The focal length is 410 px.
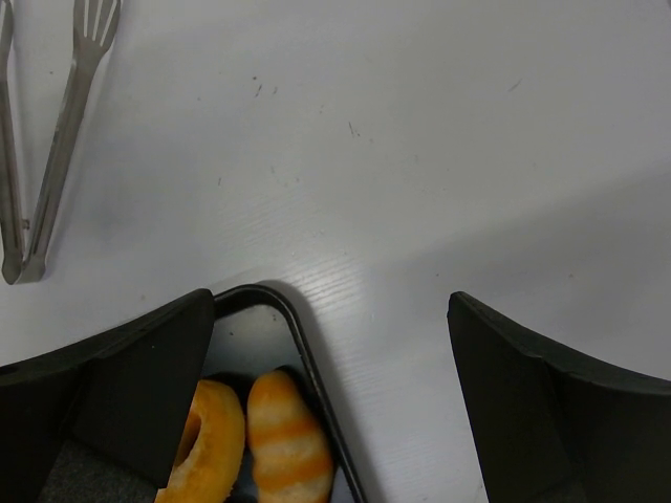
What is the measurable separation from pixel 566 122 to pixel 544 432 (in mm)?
275

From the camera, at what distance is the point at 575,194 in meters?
0.285

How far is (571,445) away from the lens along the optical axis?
65 mm

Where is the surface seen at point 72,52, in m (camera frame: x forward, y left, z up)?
(0.369, 0.247, 0.178)

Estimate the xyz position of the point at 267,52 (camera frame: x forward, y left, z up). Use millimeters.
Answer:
(333, 63, 159)

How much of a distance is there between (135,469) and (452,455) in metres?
0.254

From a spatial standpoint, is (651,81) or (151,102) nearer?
(651,81)

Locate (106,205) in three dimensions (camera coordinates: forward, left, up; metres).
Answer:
(0.356, 0.208, 0.037)

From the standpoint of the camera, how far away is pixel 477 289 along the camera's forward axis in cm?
29.6

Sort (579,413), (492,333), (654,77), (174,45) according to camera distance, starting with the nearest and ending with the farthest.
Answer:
(579,413) → (492,333) → (654,77) → (174,45)

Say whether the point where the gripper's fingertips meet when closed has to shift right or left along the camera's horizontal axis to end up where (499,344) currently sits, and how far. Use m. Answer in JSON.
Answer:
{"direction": "right", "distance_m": 0.042}

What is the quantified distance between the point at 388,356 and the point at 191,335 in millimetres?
200

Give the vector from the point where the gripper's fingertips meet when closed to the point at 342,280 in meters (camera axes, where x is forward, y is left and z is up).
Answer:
(0.165, -0.004, -0.005)

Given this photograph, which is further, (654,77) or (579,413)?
(654,77)

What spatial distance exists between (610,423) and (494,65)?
0.300 meters

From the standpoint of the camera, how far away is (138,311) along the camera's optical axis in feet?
1.137

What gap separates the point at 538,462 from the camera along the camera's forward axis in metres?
0.077

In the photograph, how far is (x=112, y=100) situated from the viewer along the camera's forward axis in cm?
35.9

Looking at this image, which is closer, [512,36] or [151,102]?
[512,36]

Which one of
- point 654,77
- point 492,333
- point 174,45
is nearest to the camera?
point 492,333

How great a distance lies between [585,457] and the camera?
0.202ft

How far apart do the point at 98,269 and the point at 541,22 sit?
15.97 inches

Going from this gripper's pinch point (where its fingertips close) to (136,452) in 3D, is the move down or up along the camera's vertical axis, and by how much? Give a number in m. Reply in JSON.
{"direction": "down", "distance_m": 0.030}

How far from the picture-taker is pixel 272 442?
282 millimetres

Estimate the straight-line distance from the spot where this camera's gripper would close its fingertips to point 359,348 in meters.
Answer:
0.171

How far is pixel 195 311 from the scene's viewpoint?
133 millimetres

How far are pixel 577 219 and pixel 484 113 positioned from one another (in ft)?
0.326
